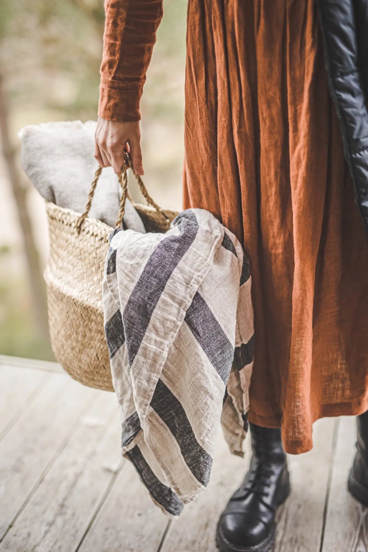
Input: Find the real distance, not the image one, between the point at 251,144 and the point at 178,237. A rough figure will do.
Output: Around 16 centimeters.
Input: Find the real distance, not the image one, between the point at 66,113 and the woven straw basket at pixel 85,282. A rough figure will do.
Output: Around 60 centimeters.
Input: What's the camera depth reading for the woven straw basket? A rough figure will do.
Output: Around 110 centimeters.
Input: Distance from camera: which is greater, the point at 178,237 or the point at 66,113?
Output: The point at 66,113.
Input: So is the point at 251,144 further from the camera than 40 centimeters, would you say?
Output: Yes.
Input: From where this photo was taken, how far away is the point at 108,119? A rough figure will do.
Output: Around 99 centimeters.
